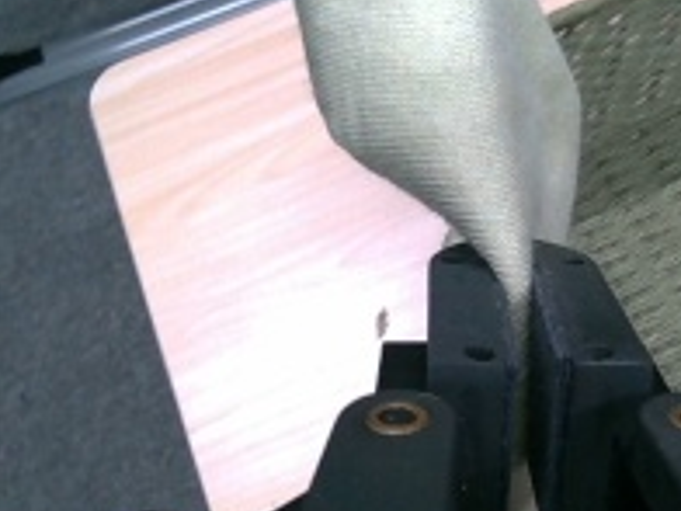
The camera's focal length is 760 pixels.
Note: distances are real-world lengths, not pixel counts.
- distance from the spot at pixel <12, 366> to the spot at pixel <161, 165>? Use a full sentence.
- The real-world distance between the spot at pixel <12, 366> and the spot at pixel <161, 165> is approximately 81.8 centimeters.
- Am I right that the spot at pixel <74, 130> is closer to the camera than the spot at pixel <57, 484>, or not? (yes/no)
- No.
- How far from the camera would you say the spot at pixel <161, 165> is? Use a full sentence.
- The spot at pixel <161, 165> lies at roughly 45.8 centimeters from the camera.
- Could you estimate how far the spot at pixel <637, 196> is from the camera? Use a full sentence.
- Measured from the camera, the spot at pixel <637, 196> is 38.1 centimeters away.
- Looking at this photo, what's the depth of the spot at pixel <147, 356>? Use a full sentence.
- The spot at pixel <147, 356> is at a depth of 111.6 centimeters.
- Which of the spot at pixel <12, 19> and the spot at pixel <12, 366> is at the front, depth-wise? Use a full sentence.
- Of the two, the spot at pixel <12, 19> and the spot at pixel <12, 366>, the one nearest the camera is the spot at pixel <12, 366>.
